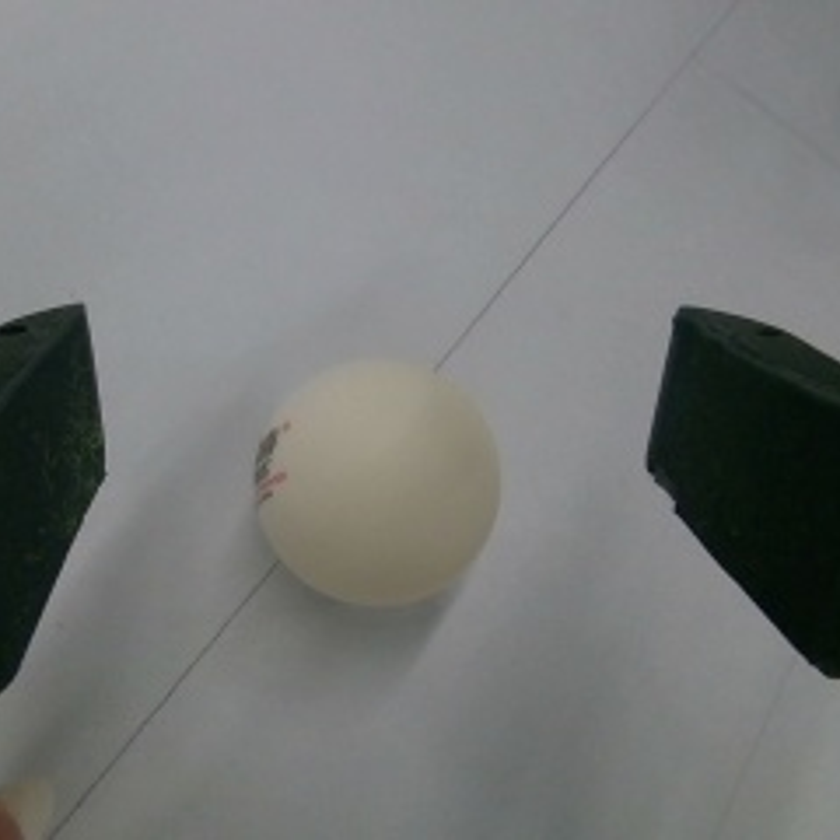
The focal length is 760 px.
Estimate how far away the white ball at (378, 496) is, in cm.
11.7
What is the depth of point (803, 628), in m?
0.08
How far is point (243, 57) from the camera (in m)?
0.18
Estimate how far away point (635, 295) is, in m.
0.17
